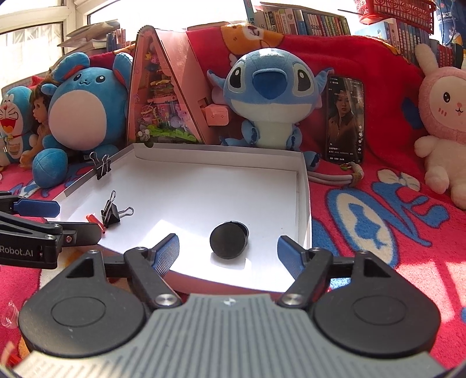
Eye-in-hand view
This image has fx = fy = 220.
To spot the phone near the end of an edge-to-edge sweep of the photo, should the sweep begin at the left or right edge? left
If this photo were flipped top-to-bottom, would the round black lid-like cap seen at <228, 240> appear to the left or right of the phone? left
